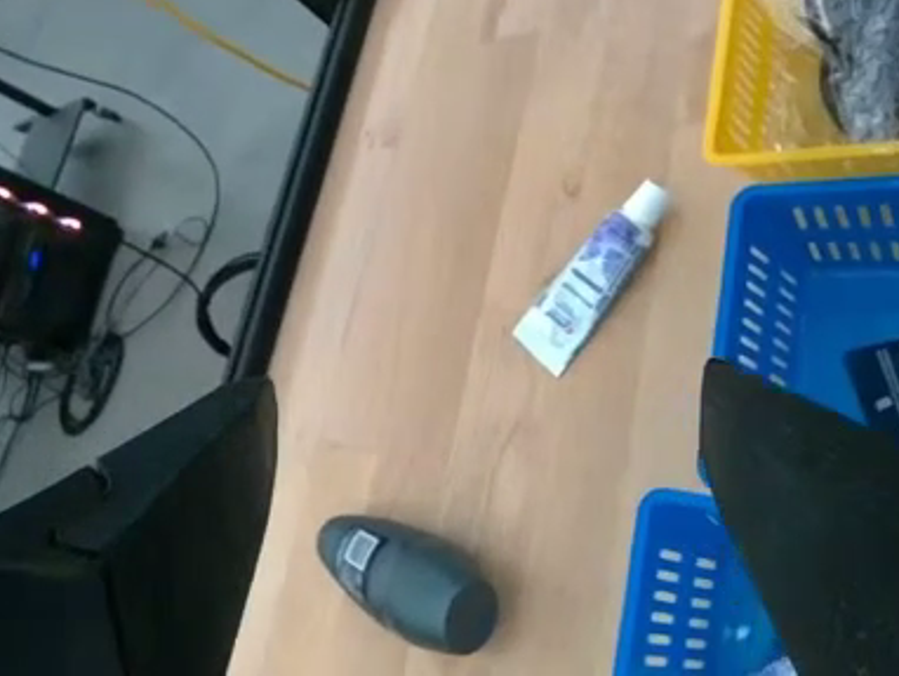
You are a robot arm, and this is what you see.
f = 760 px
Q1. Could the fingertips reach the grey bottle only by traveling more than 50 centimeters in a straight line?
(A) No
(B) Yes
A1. A

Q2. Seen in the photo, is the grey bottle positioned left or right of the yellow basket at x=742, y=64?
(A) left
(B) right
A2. A

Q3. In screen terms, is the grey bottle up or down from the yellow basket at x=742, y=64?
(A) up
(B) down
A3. B

